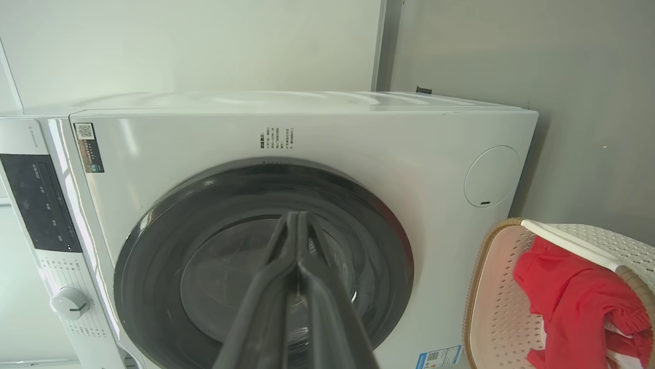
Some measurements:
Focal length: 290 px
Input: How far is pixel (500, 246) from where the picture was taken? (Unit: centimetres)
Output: 42.8 centimetres
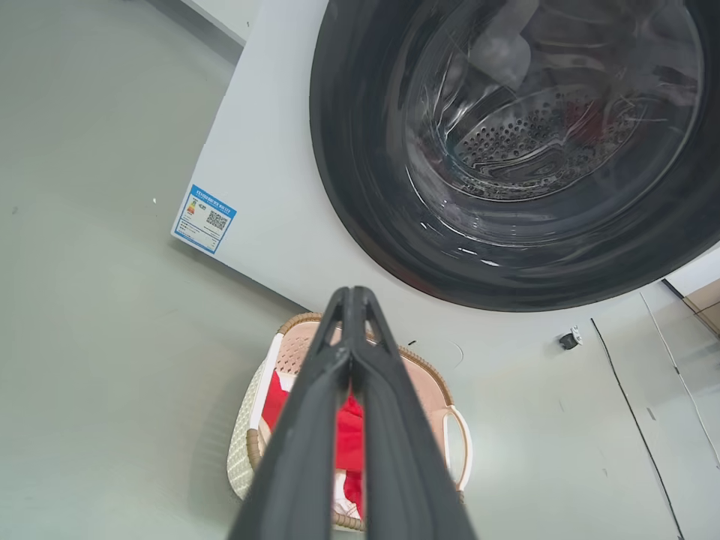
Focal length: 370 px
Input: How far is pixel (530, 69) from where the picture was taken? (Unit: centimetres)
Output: 40.4 centimetres
